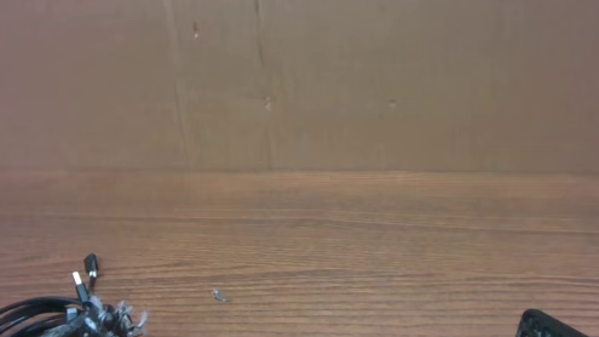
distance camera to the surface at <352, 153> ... 63 cm
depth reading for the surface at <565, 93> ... 53 cm
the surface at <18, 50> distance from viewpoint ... 67 cm
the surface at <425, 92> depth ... 57 cm
